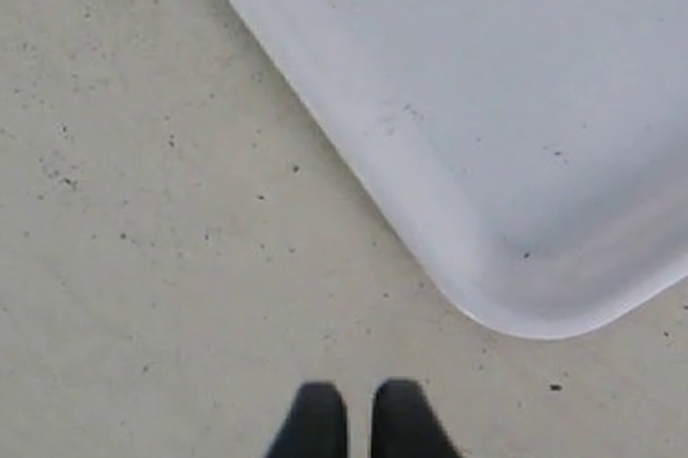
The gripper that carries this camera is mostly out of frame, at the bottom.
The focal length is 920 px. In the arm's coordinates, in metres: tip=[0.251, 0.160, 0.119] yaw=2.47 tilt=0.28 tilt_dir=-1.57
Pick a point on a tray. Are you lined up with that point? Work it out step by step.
Tray: at (593, 51)
Where the gripper would land: (435, 264)
Error right in the picture ≈ 0.036 m
Error up in the picture ≈ 0.056 m
Picture right, in the arm's axes = (cos(yaw), sin(yaw)) = (cos(2.47), sin(2.47)) = (-0.783, 0.622)
Picture up, in the arm's axes = (-sin(yaw), cos(yaw)) = (-0.622, -0.783)
Move = error right × picture right + error up × picture up = 0.036 × (-0.783, 0.622) + 0.056 × (-0.622, -0.783) = (-0.063, -0.021) m
Target = tip + move = (0.251, 0.160) + (-0.063, -0.021) = (0.188, 0.139) m
Distance to move = √((-0.063)² + (-0.021)²) = 0.066 m
Lined up (within 0.02 m)? 0.066 ≥ 0.02, so no
